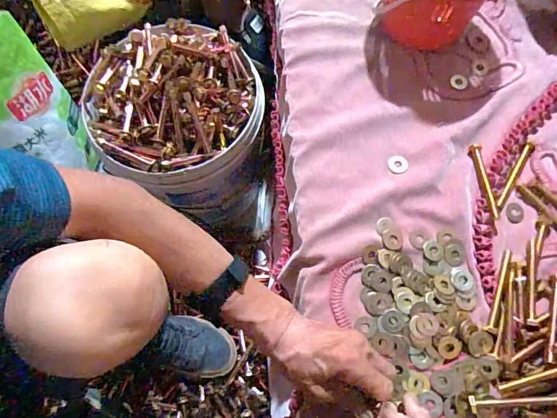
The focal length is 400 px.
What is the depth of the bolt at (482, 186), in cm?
51.0
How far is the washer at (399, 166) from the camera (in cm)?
52.2
